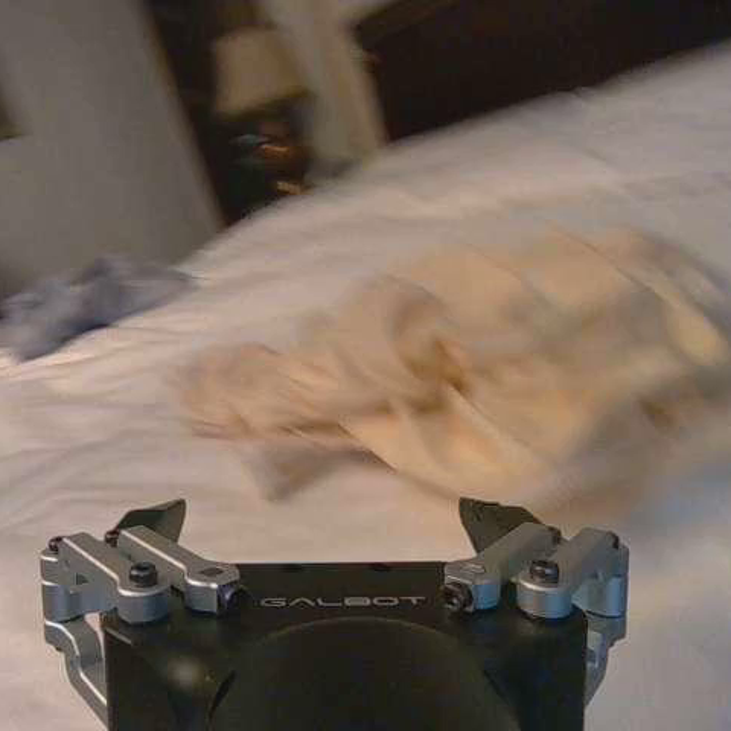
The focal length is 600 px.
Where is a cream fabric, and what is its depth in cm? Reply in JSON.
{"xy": [530, 372], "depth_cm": 34.5}
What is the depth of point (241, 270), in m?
1.34
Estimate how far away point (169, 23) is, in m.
3.63
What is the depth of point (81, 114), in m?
3.58
